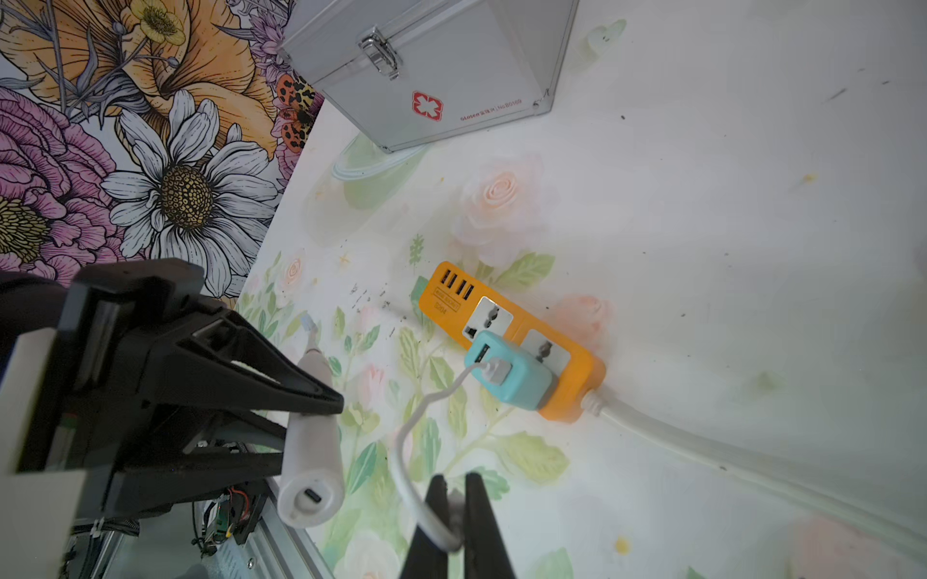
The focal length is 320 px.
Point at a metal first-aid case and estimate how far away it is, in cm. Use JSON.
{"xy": [426, 69], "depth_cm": 31.9}
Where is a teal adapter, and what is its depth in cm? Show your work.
Pixel: (516, 379)
Opposite edges: (470, 346), (547, 398)
Apparent span = sqrt((547 - 470)^2 + (398 - 346)^2) = 93 px
Physical span: about 5.6 cm
Depth = focal length * physical span / apparent span = 320 * 5.6 / 93 = 19.3 cm
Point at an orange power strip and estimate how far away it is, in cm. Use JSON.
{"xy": [461, 304], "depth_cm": 27.2}
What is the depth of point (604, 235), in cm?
25.1
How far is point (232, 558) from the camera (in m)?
0.405
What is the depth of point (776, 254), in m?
0.189
